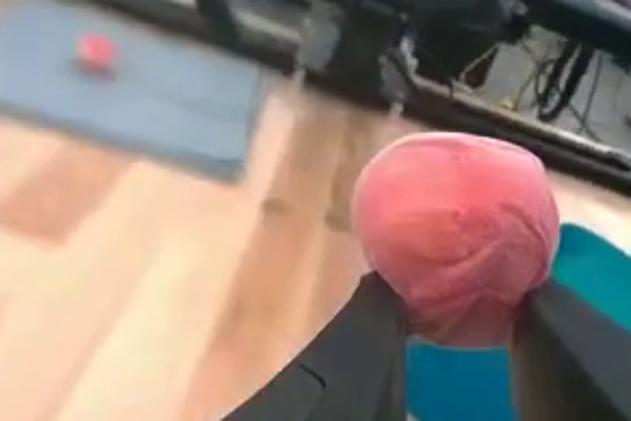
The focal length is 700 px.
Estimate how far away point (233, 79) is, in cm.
65.3
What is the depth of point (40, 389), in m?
0.280
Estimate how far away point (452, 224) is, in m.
0.096
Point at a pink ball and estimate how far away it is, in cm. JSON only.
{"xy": [456, 213], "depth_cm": 9.7}
